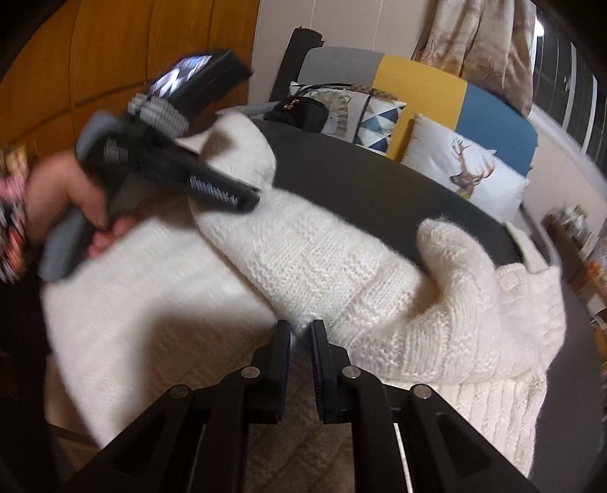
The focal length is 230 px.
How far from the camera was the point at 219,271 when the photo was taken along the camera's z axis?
152 millimetres

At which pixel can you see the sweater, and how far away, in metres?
[323,273], 0.136 metres

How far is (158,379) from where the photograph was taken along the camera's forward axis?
10.1cm

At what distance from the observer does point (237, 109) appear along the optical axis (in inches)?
29.68

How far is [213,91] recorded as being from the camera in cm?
10.1

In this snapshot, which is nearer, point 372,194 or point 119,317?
point 119,317

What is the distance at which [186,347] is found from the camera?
0.118 meters

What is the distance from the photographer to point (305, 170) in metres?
0.323

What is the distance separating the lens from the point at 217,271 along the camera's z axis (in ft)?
0.495

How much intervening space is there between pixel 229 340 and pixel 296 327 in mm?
40

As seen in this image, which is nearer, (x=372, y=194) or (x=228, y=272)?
(x=228, y=272)

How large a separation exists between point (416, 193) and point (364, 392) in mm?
346

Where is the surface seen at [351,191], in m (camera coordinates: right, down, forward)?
(0.069, -0.096, 0.292)

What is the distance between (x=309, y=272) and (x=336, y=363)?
0.061 metres

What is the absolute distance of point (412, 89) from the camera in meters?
0.664

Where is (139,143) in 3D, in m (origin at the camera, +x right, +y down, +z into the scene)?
(-0.082, -0.062, 0.088)

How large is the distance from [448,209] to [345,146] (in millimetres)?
242

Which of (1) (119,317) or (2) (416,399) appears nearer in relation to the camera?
(2) (416,399)
